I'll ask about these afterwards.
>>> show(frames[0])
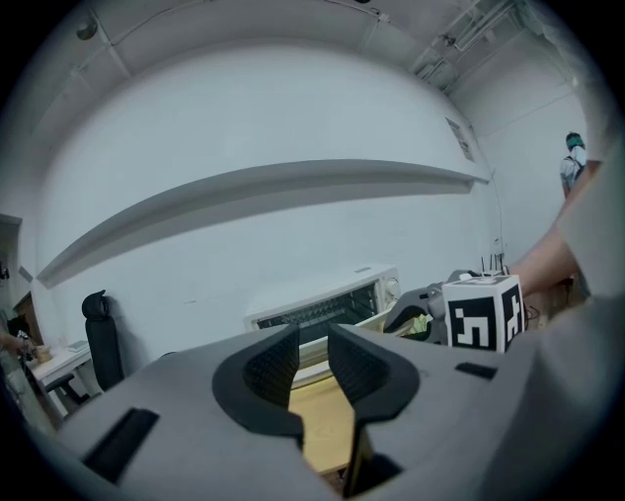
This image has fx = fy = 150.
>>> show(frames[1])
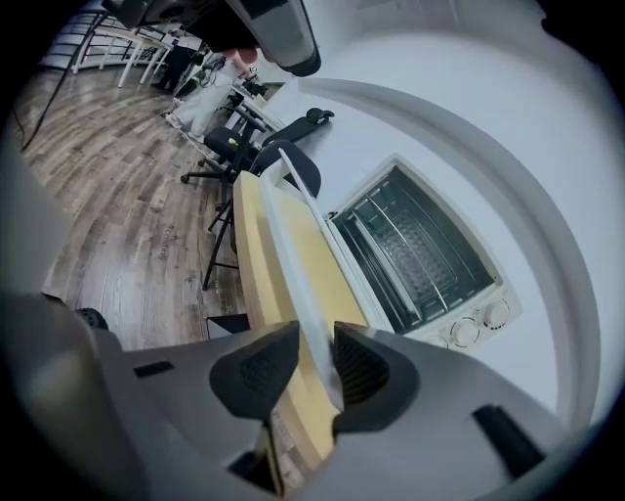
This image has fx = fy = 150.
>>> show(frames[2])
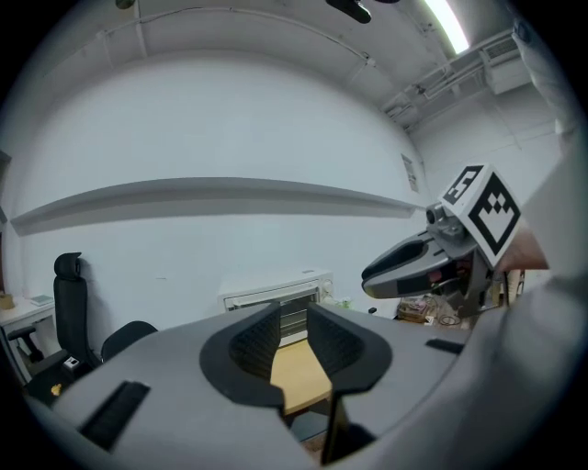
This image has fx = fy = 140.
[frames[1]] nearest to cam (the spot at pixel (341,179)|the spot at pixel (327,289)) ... The spot at pixel (327,289).
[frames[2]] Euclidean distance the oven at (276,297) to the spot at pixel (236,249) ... 18.1 inches.
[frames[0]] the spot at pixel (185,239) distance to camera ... 24.2 inches.
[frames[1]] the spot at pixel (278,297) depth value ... 6.1 inches.
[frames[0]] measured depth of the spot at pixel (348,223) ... 31.9 inches.
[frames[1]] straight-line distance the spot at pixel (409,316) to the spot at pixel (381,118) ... 46.6 inches.
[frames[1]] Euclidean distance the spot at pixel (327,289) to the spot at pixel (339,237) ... 6.4 inches.
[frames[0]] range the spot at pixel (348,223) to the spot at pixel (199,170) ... 30.3 inches.
